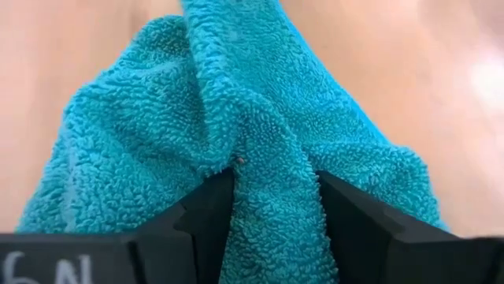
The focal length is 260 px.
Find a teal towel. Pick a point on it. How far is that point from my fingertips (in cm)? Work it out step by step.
Where the fingertips would meet: at (277, 186), depth ≈ 10.9 cm
Teal towel: at (217, 97), depth ≈ 9.5 cm
Forward = object depth − fingertip depth = 9.5 − 10.9 = -1.4 cm
Right of the fingertips ≈ -2.4 cm
Down from the fingertips ≈ -3.5 cm
Total distance = √(forward² + right² + down²) = √((-1.4)² + (-2.4)² + (-3.5)²) = 4.5 cm
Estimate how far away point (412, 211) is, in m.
0.100
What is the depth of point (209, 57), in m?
0.101
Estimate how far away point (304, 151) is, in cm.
10.4
